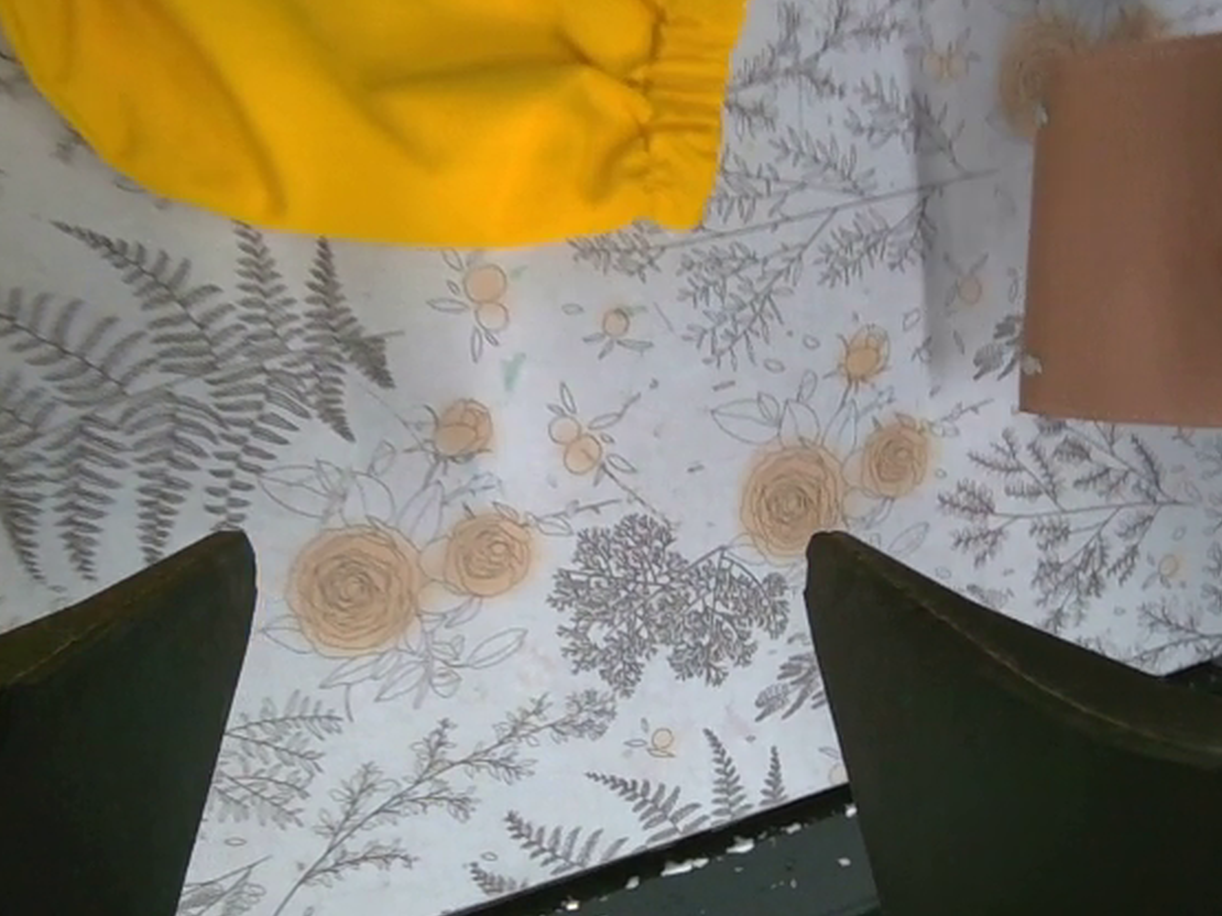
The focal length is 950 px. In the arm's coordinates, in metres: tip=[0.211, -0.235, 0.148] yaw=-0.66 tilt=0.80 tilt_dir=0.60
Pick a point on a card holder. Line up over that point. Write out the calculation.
Card holder: pixel (1220, 135)
Where the gripper would land: (400, 430)
Error right in the picture: about 0.198 m
Error up in the picture: about 0.082 m
Picture right, in the arm's axes = (cos(yaw), sin(yaw)) = (cos(-0.66), sin(-0.66)) = (0.790, -0.613)
Picture up, in the arm's axes = (-sin(yaw), cos(yaw)) = (0.613, 0.790)
Move = error right * picture right + error up * picture up = 0.198 * (0.790, -0.613) + 0.082 * (0.613, 0.790) = (0.207, -0.057) m
Goal = tip + move = (0.211, -0.235) + (0.207, -0.057) = (0.418, -0.292) m
Distance to move = sqrt(0.207^2 + (-0.057)^2) = 0.215 m
Lined up before moving (within 0.02 m)? 0.215 >= 0.02, so no
